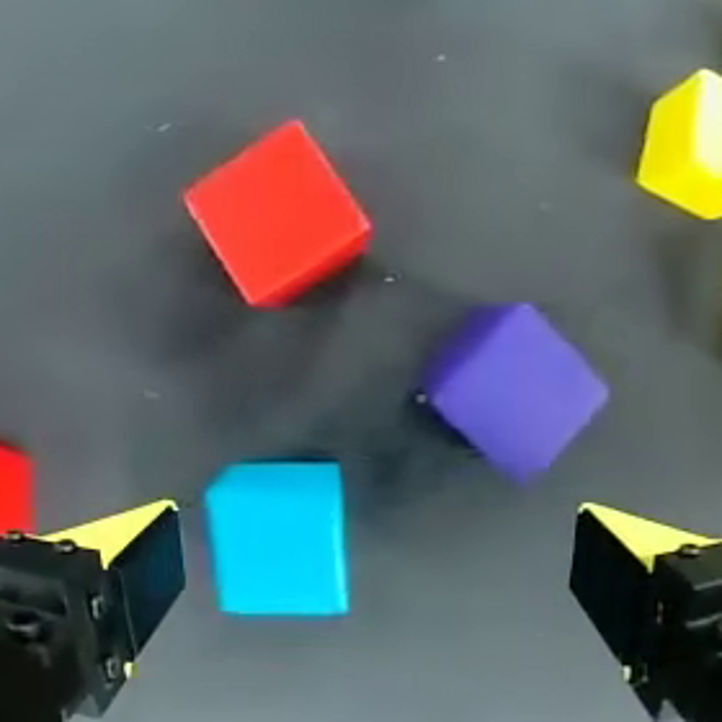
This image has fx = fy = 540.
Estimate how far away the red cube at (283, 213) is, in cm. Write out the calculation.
Real size ≈ 3.0 cm
Edge pixels: (217, 257), (338, 178)
Apparent size = √((338 - 217)² + (257 - 178)²) = 145 px
Depth = focal length · real size / apparent size = 540 · 3.0 / 145 = 11.2 cm
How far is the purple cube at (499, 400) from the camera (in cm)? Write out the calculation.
Real size ≈ 2.9 cm
Edge pixels: (465, 435), (561, 339)
Apparent size = √((561 - 465)² + (435 - 339)²) = 136 px
Depth = focal length · real size / apparent size = 540 · 2.9 / 136 = 11.5 cm
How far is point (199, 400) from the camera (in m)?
0.139
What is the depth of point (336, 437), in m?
0.141
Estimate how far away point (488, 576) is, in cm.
14.1
